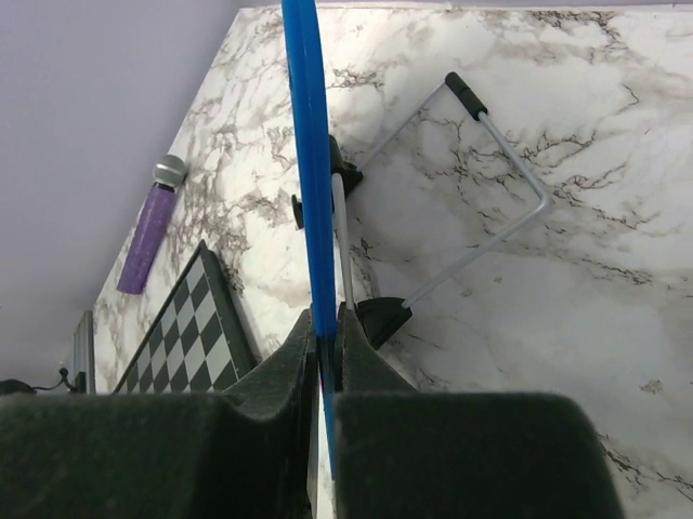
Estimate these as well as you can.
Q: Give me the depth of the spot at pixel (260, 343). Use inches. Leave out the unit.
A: 15.8
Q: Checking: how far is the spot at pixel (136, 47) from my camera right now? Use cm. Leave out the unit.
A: 78.4
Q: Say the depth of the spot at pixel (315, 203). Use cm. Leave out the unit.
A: 9.0
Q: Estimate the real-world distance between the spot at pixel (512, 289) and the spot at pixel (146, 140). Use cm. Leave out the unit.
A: 84.2
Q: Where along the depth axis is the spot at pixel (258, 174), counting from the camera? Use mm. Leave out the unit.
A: 519
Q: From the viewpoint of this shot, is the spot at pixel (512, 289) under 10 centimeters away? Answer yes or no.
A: No
